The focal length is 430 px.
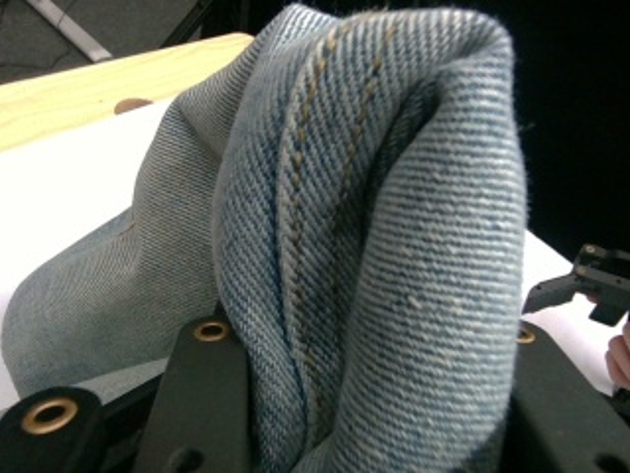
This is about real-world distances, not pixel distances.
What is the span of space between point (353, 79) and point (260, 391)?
0.05 m

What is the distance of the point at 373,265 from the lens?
2.40 inches

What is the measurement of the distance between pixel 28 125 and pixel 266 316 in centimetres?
39.8

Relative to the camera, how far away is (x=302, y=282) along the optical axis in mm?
72

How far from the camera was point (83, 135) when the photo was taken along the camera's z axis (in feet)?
1.17

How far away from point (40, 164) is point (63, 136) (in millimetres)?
37

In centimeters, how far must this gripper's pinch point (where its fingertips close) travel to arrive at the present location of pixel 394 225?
5.6

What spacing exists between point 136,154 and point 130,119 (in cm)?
4.6

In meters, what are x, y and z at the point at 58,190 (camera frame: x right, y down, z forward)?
(-0.195, -0.035, 0.316)

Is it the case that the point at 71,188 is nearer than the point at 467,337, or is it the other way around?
the point at 467,337

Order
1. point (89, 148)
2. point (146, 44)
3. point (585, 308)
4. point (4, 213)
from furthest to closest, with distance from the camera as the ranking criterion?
1. point (146, 44)
2. point (585, 308)
3. point (89, 148)
4. point (4, 213)

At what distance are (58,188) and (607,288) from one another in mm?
405

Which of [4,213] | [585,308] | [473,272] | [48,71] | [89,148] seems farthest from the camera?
[48,71]

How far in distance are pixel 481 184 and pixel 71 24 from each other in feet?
6.01

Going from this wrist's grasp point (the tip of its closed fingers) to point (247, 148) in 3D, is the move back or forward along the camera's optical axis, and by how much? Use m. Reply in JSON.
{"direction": "back", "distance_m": 0.044}

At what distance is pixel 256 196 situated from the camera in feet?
0.23

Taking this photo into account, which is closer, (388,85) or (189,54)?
(388,85)

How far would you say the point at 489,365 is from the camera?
0.06 m

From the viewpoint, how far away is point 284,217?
0.07m

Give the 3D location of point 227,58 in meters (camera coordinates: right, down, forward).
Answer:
(-0.113, -0.230, 0.546)

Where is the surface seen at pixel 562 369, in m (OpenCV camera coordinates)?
(0.040, 0.022, 0.071)

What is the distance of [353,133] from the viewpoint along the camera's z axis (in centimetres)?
6.4

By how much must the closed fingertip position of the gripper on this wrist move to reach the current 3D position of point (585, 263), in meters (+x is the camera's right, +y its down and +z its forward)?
(0.191, 0.012, 0.202)

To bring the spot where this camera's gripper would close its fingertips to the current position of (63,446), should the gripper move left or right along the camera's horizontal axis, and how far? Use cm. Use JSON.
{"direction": "left", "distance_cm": 3.9}

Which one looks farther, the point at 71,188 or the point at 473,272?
the point at 71,188

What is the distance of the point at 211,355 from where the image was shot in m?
0.07

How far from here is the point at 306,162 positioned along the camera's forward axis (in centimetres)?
6.6
